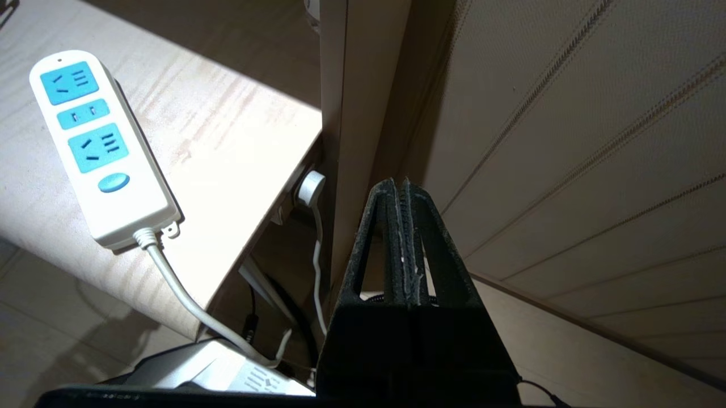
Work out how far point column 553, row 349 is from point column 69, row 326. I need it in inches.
55.1 inches

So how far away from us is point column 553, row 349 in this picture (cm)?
106.5 centimeters

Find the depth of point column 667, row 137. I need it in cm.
46.2 centimeters

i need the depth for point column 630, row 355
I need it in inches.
41.8 inches

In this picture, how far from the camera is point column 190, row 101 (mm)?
333 millimeters

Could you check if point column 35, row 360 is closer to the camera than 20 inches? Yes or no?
no

